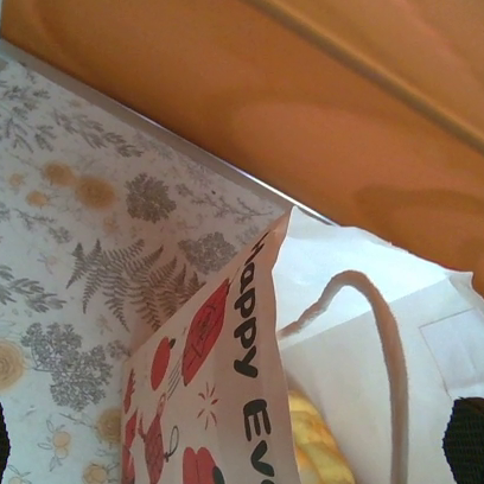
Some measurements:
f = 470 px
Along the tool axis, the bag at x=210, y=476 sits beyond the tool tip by 6 centimetres.
